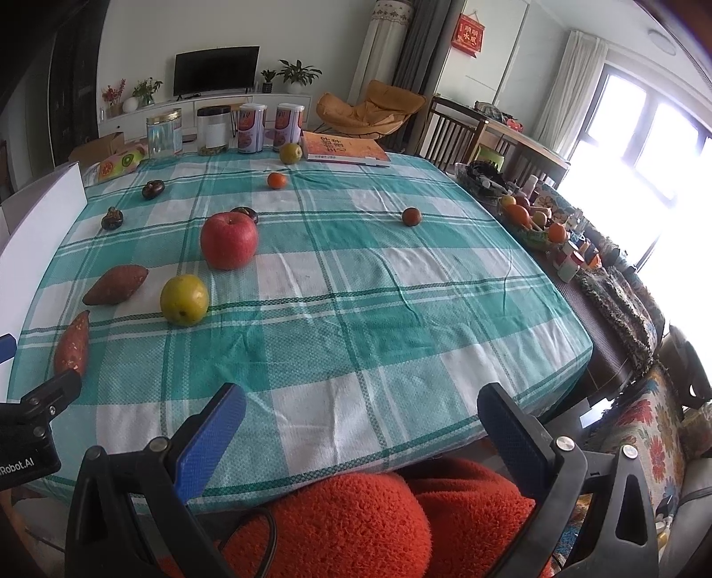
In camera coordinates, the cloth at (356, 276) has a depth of 331 millimetres.
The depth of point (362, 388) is 236 millimetres.
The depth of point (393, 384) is 246 millimetres.
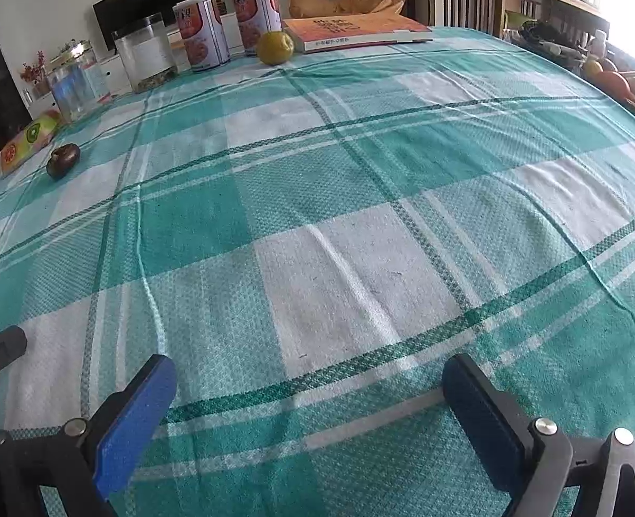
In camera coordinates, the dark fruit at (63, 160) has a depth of 259 millimetres.
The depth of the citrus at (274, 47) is 346 millimetres.
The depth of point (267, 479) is 92 millimetres.
